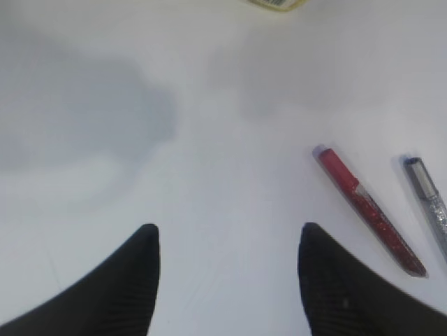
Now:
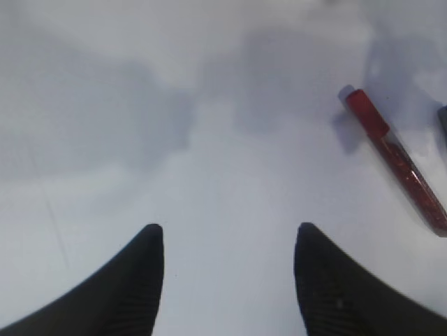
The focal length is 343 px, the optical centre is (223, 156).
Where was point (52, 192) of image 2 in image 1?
[52, 250]
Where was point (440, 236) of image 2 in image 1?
[412, 276]
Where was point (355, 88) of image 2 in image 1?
[326, 147]
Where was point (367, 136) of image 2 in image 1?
[340, 188]
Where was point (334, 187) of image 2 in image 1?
hidden
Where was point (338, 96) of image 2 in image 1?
[311, 153]
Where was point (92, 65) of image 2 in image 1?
[89, 136]
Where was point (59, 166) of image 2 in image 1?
[58, 227]
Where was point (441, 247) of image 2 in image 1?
[414, 286]
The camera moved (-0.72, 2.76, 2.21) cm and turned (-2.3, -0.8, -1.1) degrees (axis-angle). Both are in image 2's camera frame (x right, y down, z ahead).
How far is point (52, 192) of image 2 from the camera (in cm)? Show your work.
Match in image 1: (52, 250)
Lens distortion: small
Corrected for the turn = (52, 250) rotated by (2.3, 0.8, 1.1) degrees = (58, 232)
Shift in y = 232 - 192 = 40 px
Pixels from centre = 232 - 156 = 76 px
Depth = (focal length * move down - pixels from centre * move ahead) / shift = (343 * 2.76 - 76 * 2.21) / 40 = (946.68 - 167.96) / 40 = 778.72 / 40 = 19.5 cm
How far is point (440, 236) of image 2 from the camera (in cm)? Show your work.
Match in image 1: (412, 276)
Lens distortion: small
Corrected for the turn = (412, 276) rotated by (2.3, 0.8, 1.1) degrees = (414, 265)
Shift in y = 265 - 236 = 29 px
Pixels from centre = 265 - 156 = 109 px
Depth = (focal length * move down - pixels from centre * move ahead) / shift = (343 * 2.76 - 109 * 2.21) / 29 = (946.68 - 240.89) / 29 = 705.79 / 29 = 24.3 cm
